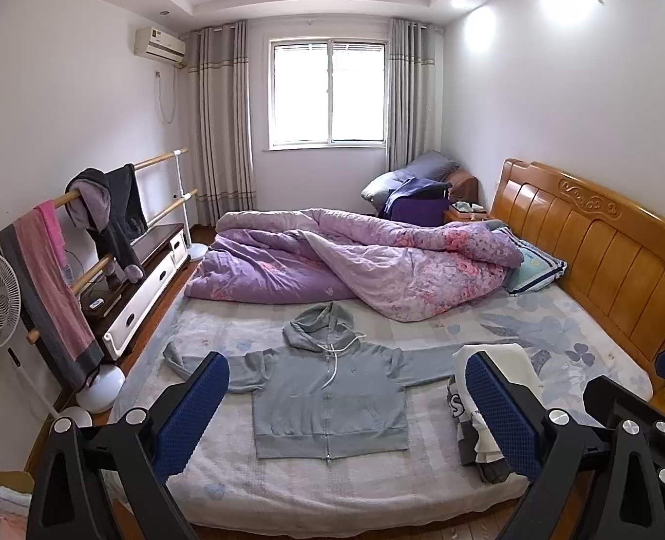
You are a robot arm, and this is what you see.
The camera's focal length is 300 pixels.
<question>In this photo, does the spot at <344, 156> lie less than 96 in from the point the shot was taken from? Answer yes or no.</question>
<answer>No.</answer>
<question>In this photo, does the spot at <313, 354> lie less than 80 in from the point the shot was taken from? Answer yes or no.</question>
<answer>Yes.</answer>
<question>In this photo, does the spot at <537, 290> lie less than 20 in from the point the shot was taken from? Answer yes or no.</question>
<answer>No.</answer>
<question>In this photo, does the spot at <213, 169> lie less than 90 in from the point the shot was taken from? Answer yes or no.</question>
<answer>No.</answer>
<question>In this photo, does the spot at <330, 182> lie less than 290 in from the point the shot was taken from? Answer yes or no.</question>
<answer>Yes.</answer>
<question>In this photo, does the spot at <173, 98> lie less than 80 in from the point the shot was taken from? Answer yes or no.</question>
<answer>No.</answer>
